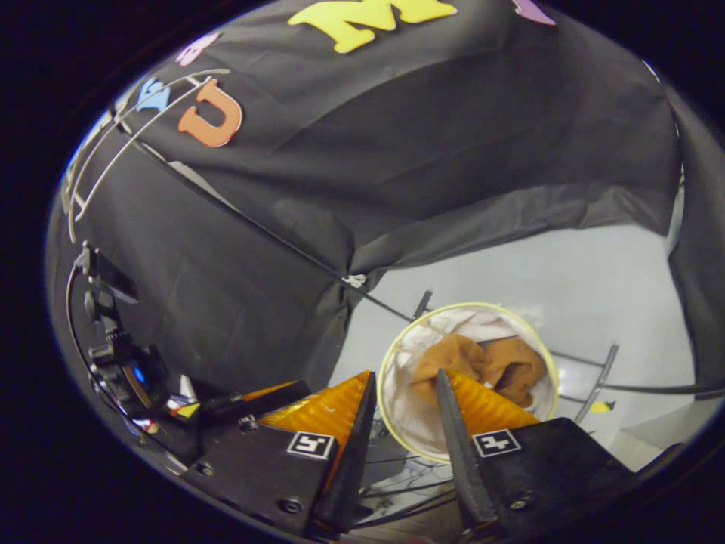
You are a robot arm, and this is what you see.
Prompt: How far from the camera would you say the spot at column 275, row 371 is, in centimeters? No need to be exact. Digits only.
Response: 111

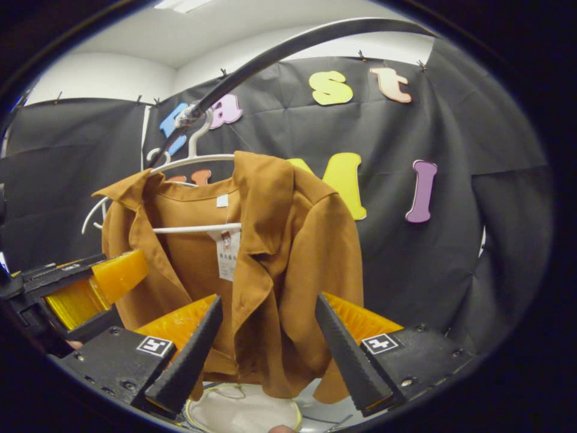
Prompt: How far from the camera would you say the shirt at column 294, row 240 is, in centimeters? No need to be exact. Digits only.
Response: 22

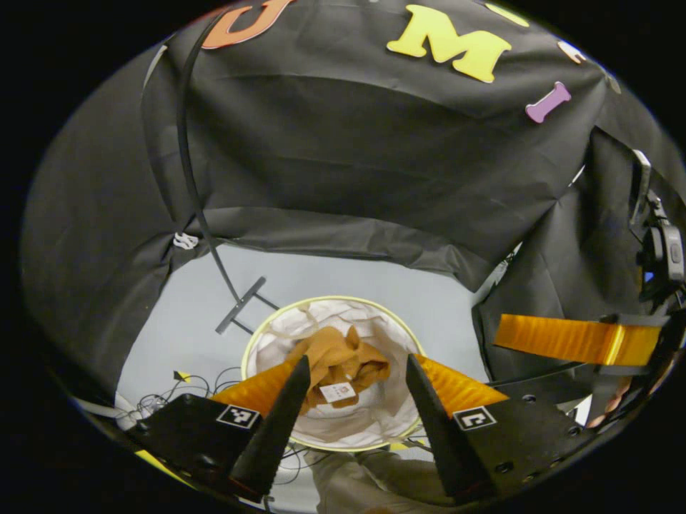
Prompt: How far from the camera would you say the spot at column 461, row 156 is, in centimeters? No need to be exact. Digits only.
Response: 56

